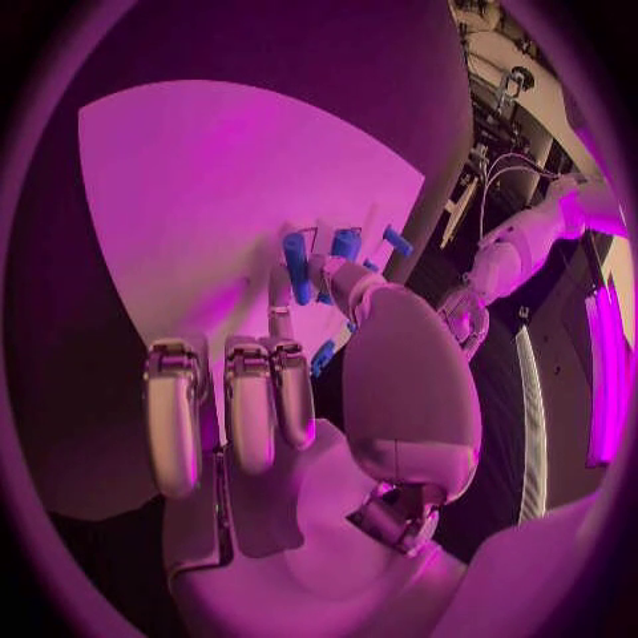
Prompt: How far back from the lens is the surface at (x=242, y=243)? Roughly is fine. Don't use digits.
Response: Ten centimetres.

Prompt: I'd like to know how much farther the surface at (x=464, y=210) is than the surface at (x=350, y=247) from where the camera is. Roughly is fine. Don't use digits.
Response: Eighty-seven centimetres.

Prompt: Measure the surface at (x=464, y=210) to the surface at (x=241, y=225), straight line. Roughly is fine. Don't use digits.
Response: One hundred sixty-six centimetres.

